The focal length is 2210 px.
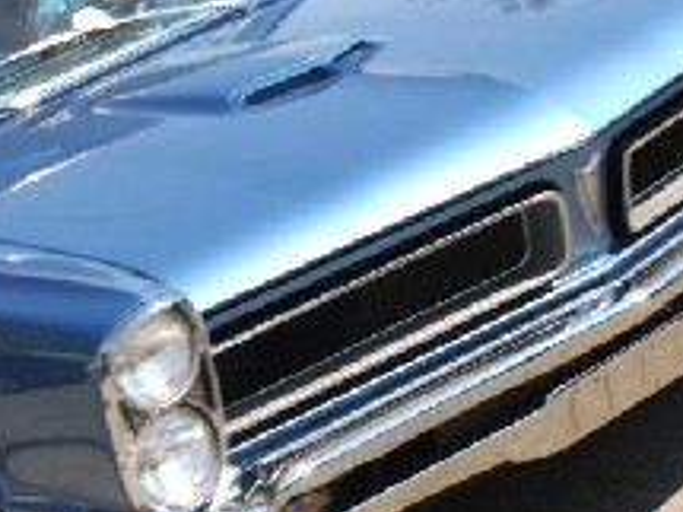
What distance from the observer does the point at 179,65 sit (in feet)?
16.4

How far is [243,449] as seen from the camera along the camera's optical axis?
12.9 ft

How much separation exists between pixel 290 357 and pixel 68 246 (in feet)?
1.50

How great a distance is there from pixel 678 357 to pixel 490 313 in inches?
17.3

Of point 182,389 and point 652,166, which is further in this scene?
point 652,166

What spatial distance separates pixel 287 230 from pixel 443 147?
368 millimetres

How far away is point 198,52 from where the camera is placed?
5.08 m

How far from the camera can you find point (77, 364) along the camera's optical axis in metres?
3.75

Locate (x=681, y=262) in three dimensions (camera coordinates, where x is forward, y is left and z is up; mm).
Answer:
(4337, -650, -13)

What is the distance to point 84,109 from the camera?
16.0 feet

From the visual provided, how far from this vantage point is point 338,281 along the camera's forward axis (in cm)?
400

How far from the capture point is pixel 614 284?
4257 mm

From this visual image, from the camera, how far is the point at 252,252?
12.8ft

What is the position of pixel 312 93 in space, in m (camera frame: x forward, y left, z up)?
(4.51, 0.06, 0.33)

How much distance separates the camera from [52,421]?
3857 mm

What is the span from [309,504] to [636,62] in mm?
1131

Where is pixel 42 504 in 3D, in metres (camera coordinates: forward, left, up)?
(3.97, 0.54, -0.45)

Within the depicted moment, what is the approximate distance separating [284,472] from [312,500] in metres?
0.10

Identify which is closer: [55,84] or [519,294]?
[519,294]

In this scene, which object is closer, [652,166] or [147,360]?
[147,360]

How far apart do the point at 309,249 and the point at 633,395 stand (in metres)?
0.81
